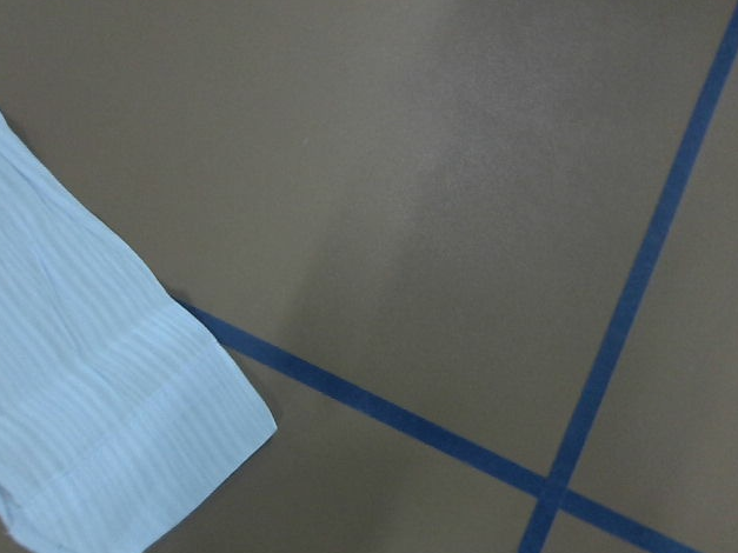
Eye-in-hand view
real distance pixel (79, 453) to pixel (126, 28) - 0.210 meters
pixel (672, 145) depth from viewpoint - 0.273 meters
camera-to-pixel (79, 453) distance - 0.241 meters
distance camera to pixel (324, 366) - 0.253 meters
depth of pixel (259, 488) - 0.245 meters
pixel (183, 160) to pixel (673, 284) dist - 0.246 meters
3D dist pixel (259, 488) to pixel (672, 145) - 0.260 meters
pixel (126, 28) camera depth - 0.279 meters
